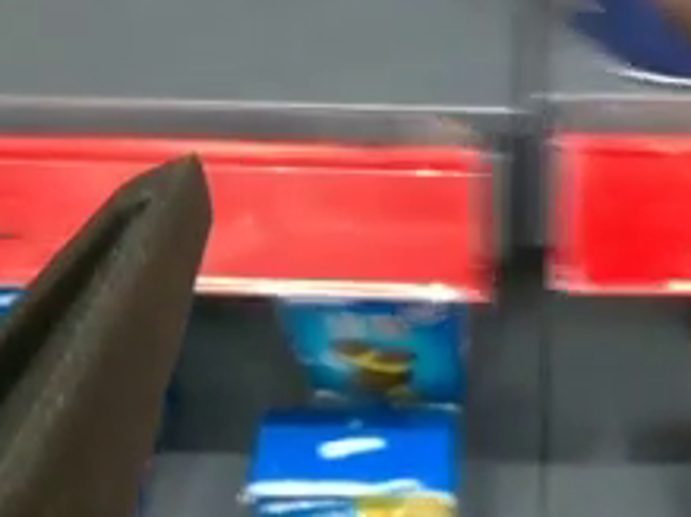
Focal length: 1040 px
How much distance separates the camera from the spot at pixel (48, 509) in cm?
9 cm, roughly.
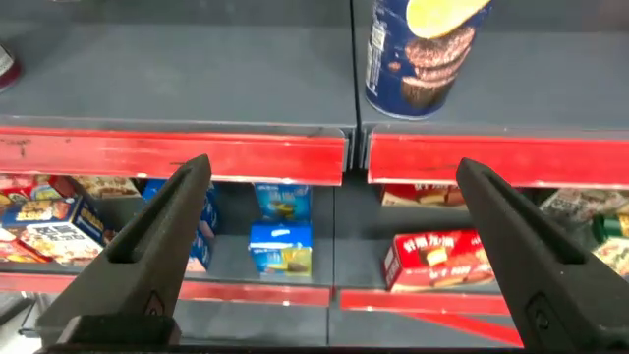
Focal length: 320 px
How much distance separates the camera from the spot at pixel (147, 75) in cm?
31 cm, roughly.
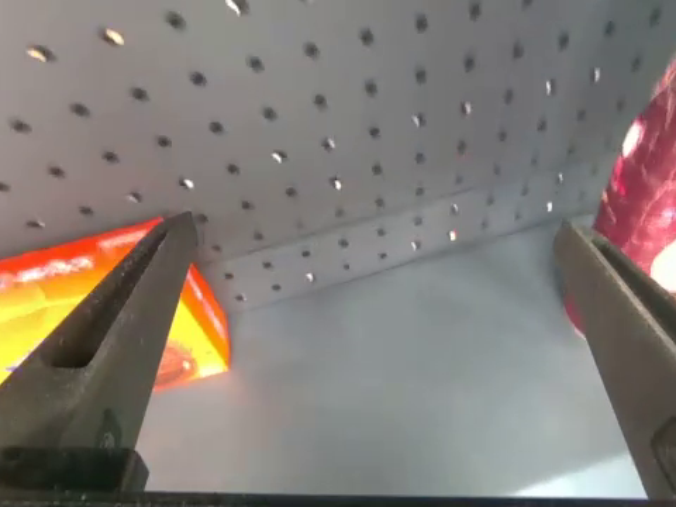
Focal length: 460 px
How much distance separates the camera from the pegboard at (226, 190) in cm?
24 cm, roughly.
